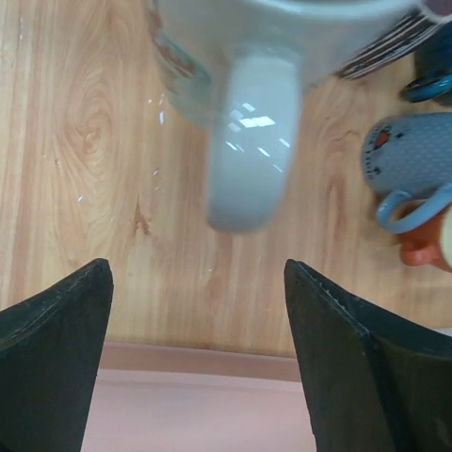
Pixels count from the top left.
Using pixel coordinates with the origin at the top-left corner, does the mug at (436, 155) have a larger x value than the pale handle?
(a) yes
(b) no
a
With only the camera's flash lighting them and equally reflective surfaces, which should I tell someone will look brighter, the pale handle or the mug?
(a) the mug
(b) the pale handle
b
If the pale handle were packed so it is in the same image column as the mug, would that mean pushing it right?
(a) no
(b) yes
b
